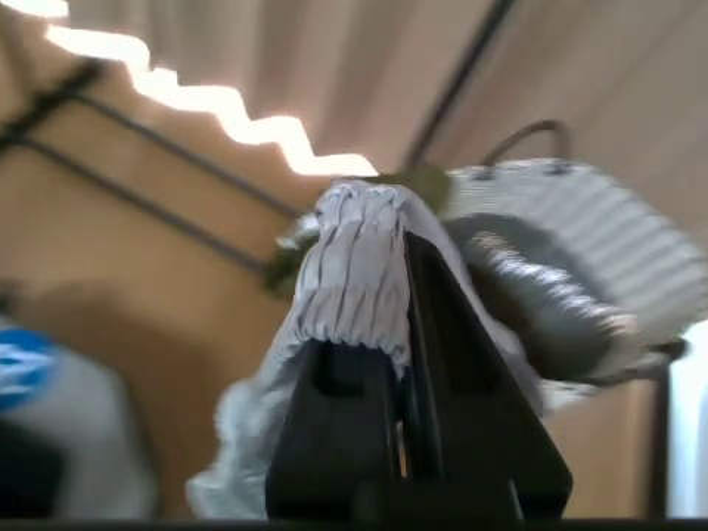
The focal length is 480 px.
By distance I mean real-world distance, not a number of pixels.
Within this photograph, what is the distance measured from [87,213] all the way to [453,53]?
2.333 feet

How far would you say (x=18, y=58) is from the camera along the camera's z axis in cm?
94.7

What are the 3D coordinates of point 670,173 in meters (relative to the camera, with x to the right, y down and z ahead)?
(0.592, -0.172, 0.889)

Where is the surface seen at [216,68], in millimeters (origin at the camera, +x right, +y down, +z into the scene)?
(-287, -413, 1004)

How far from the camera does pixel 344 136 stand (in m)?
1.04

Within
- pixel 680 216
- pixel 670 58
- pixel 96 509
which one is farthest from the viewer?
pixel 680 216

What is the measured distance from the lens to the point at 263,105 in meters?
1.04

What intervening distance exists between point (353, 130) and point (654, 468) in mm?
938

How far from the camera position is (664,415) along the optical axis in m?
1.01

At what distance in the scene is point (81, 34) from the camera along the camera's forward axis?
1010 millimetres

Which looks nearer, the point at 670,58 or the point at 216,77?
the point at 670,58

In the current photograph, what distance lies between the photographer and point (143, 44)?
1.01 metres

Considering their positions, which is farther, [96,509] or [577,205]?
[577,205]

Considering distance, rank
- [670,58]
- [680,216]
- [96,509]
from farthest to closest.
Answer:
[680,216] > [670,58] > [96,509]

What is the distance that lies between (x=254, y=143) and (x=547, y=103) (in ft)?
1.93

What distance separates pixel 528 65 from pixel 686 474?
82.7 centimetres

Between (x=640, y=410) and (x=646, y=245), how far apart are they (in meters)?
0.50

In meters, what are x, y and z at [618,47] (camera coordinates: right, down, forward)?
(0.408, -0.335, 0.733)

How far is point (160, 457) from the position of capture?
0.77 metres

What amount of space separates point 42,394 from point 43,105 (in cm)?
66.3

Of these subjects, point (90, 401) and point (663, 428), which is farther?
point (663, 428)

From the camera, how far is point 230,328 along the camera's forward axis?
2.846 feet

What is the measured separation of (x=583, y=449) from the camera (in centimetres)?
96.2
